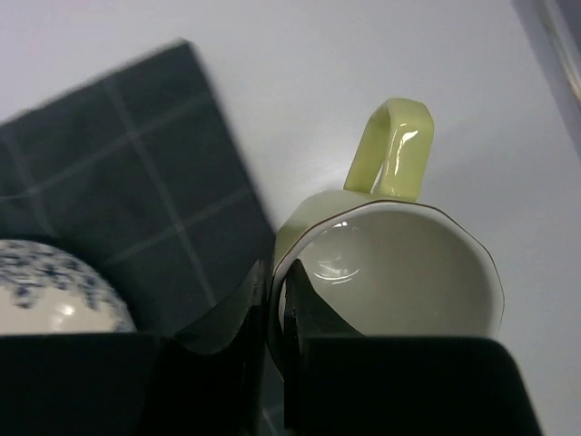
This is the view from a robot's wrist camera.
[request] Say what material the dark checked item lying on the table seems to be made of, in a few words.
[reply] Woven fabric
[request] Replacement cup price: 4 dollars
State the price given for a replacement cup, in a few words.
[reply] 4 dollars
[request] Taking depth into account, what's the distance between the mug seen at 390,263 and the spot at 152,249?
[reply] ~0.207 m.
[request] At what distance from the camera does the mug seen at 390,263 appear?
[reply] ~0.184 m.
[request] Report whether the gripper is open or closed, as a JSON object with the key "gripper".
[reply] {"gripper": "closed"}
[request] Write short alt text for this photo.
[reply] Gripper at a pale cup's rim
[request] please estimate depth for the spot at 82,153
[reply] ~0.302 m.
